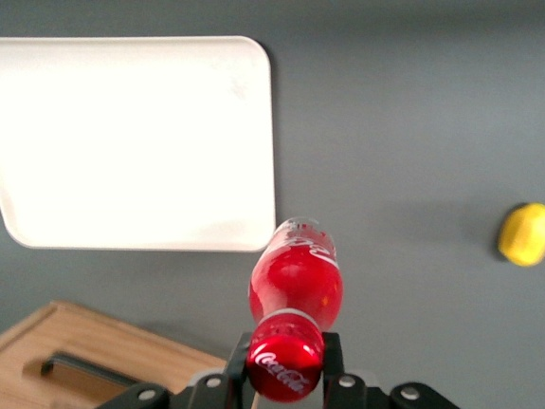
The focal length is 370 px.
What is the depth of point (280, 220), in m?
0.50
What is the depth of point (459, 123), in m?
0.45
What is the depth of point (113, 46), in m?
0.43
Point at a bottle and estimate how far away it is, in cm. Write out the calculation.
Position in the image: (296, 288)
Opposite edges: (249, 303), (336, 316)
Apparent size = sqrt((336 - 249)**2 + (316 - 303)**2) = 88 px
Actual size ~ 4.5 cm
Depth = focal length * actual size / apparent size = 370 * 4.5 / 88 = 18.9 cm
